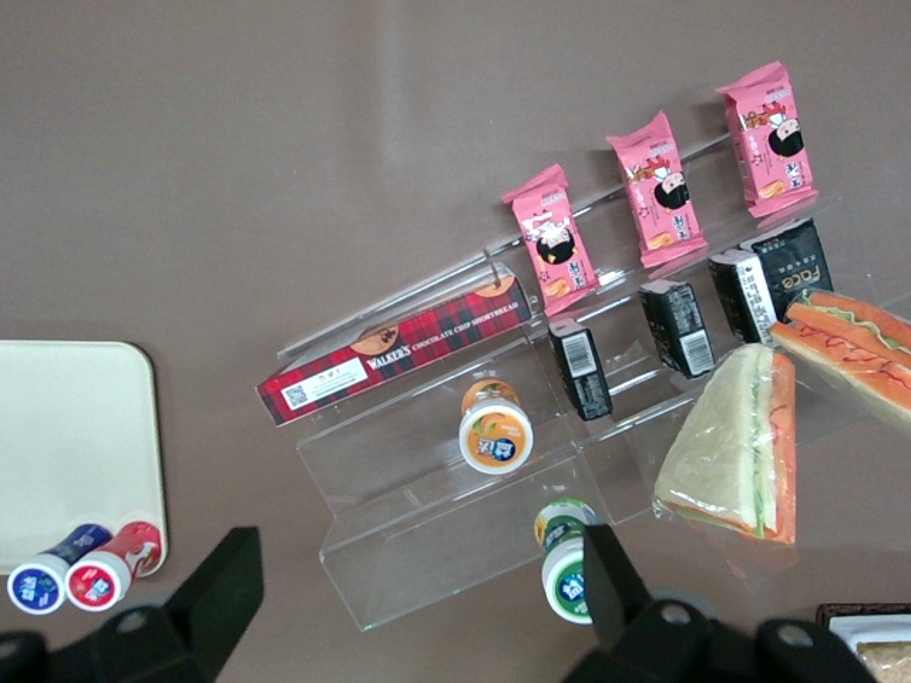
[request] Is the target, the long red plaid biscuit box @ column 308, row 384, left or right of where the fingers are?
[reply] Left.
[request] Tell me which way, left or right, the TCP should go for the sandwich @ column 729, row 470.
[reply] Right.
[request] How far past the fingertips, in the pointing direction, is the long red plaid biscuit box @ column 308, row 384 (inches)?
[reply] 12.1 inches.
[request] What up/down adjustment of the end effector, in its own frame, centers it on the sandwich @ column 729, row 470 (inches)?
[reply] Down 2.0 inches.
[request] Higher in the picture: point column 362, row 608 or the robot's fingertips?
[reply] The robot's fingertips.
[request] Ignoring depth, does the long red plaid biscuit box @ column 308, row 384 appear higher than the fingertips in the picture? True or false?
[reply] True.
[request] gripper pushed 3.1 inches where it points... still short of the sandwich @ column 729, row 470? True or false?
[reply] True.
